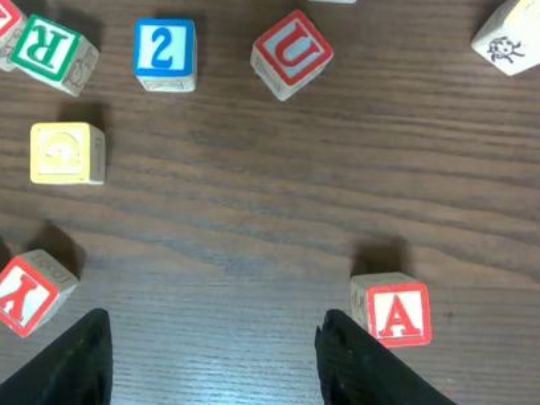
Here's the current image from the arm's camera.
Operator: If one person said the yellow cube at 68,143 is left of the blue-lettered block at 164,36 and another said the blue-lettered block at 164,36 is left of the yellow cube at 68,143, which claim would be right, the second claim or the first claim?
Robot: The first claim
Operator: From the camera's view, is it untrue that the blue-lettered block at 164,36 is not to the right of the yellow cube at 68,143?
Robot: Yes
Operator: In image coordinates where y increases downward, which object has the bigger y value: the blue-lettered block at 164,36 or the yellow cube at 68,143?
Robot: The yellow cube
